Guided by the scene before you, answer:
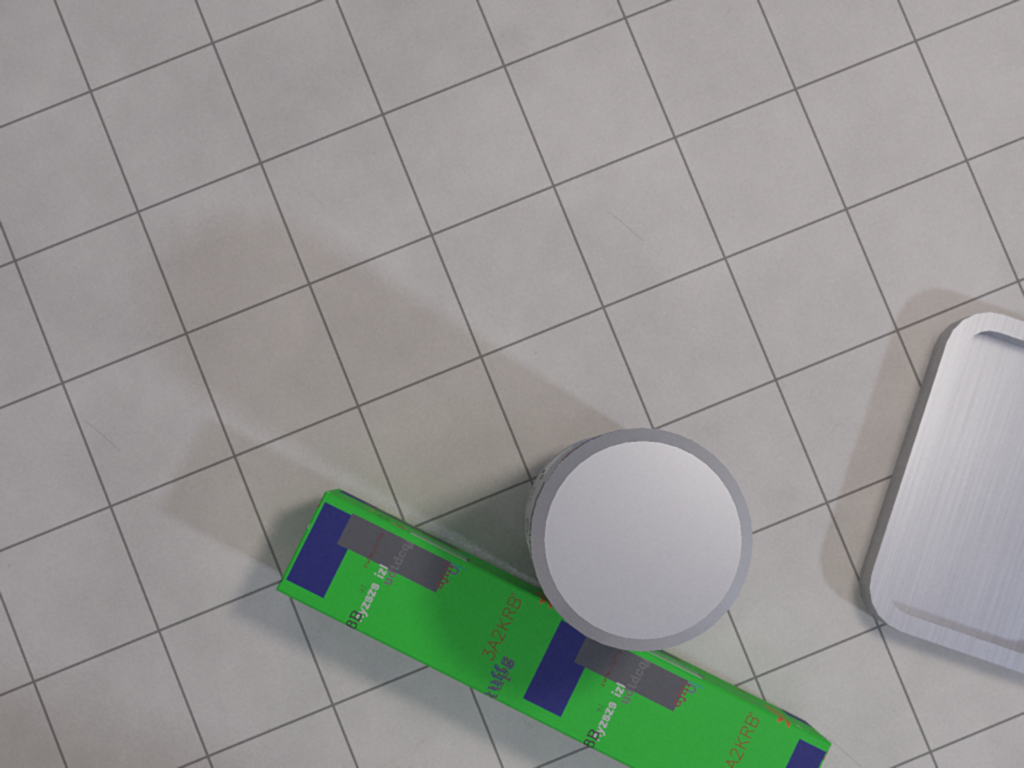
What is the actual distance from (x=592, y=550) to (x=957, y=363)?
0.619 ft

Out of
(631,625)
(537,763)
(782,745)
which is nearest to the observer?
(631,625)

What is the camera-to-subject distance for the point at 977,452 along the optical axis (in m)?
0.532

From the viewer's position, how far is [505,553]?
532 millimetres

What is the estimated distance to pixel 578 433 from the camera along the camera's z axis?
0.534 metres

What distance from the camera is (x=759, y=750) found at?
485mm

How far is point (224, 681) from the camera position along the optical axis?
0.528 metres

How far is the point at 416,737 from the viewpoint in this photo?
528 mm

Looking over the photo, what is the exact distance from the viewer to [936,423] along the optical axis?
1.704 ft

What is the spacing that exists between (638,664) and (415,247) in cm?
17.8

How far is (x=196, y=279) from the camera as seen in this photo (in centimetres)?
53.7

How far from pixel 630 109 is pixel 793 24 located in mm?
72

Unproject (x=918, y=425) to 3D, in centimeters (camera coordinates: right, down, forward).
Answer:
(15.2, 1.5, 52.1)

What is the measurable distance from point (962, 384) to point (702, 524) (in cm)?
17.3

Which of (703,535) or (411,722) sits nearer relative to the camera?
(703,535)

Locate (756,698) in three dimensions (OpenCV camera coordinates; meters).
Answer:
(0.091, 0.117, 0.519)

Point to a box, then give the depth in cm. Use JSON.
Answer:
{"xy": [531, 648], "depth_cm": 48.6}

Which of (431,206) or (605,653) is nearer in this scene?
(605,653)
